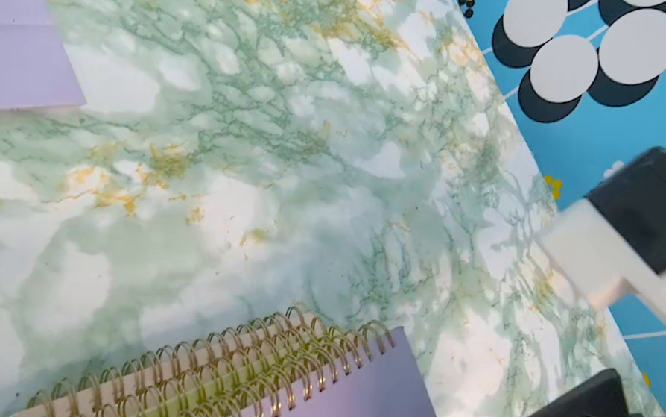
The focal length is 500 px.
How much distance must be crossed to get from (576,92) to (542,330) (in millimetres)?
359

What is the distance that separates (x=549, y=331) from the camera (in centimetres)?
49.5

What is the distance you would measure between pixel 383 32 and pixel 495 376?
30.6 cm

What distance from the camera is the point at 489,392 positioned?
37.8 centimetres

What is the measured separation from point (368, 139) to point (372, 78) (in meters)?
0.071

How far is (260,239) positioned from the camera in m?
0.275

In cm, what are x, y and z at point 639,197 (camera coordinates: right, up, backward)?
(9.4, 0.2, -17.2)

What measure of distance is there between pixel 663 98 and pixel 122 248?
675mm

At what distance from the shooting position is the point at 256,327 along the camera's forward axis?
9.40 inches

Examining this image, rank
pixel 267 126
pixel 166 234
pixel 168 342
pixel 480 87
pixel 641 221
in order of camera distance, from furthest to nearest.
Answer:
pixel 480 87, pixel 267 126, pixel 166 234, pixel 168 342, pixel 641 221

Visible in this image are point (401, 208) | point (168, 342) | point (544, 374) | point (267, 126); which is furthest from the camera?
point (544, 374)

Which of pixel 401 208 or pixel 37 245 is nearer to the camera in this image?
pixel 37 245

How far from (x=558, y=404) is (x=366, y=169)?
0.651 ft

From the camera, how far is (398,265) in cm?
36.2

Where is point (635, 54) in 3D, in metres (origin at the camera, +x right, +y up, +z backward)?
(0.359, 0.169, -0.680)

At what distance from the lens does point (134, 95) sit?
25.1cm

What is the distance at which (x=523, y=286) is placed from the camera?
1.627ft

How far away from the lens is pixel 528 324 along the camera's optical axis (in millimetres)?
469

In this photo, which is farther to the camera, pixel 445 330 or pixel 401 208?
pixel 401 208

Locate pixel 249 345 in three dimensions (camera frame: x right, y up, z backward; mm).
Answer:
(-39, -59, -221)

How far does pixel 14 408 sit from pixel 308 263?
17.2 centimetres

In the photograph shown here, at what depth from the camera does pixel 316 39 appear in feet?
1.336

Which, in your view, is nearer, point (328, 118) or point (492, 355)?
point (328, 118)
